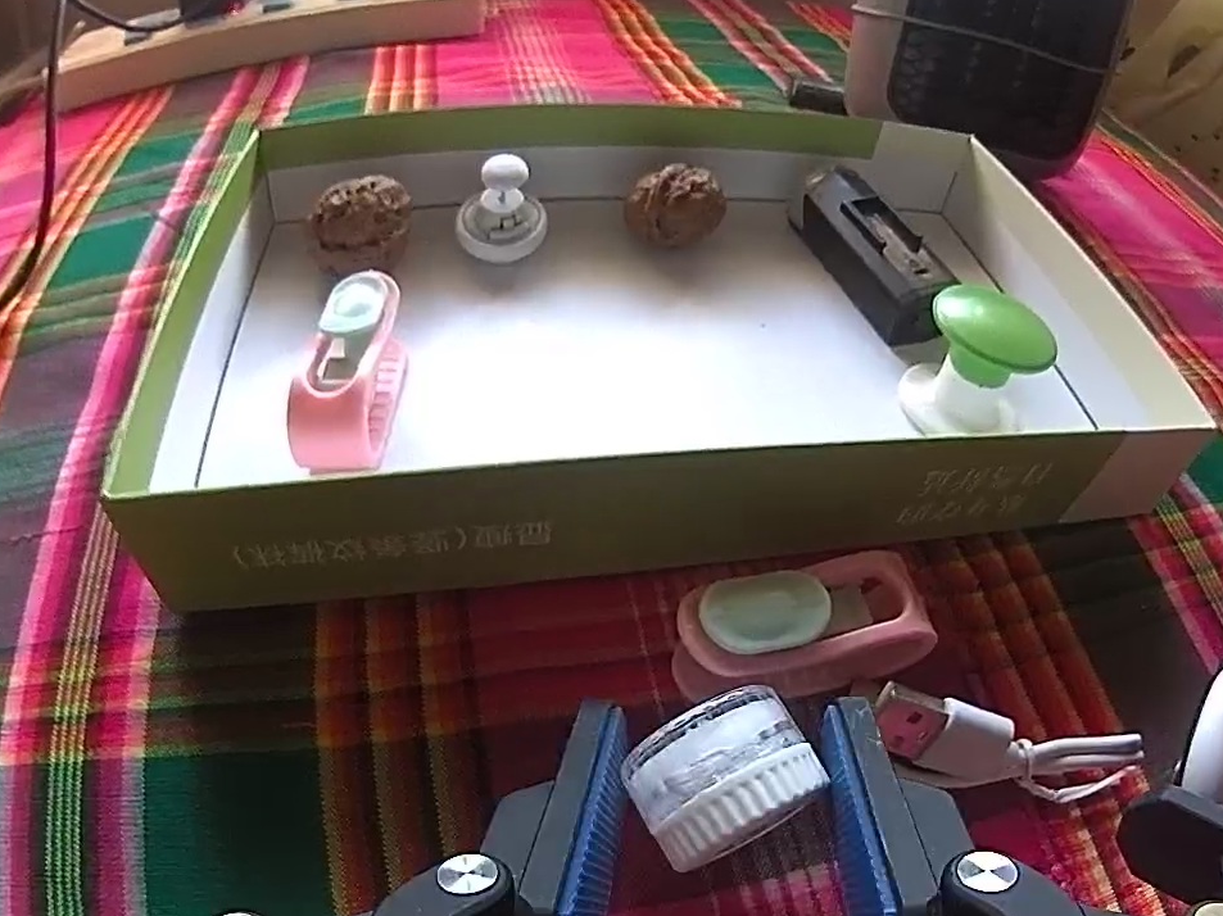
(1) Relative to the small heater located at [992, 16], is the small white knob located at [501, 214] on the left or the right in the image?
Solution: left
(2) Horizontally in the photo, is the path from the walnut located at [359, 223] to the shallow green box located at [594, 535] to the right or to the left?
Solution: right
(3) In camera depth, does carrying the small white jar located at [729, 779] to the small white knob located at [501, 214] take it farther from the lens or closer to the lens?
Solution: farther
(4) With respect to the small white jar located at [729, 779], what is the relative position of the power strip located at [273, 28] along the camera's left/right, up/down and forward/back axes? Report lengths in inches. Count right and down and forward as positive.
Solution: (-8.9, -11.1, +7.5)
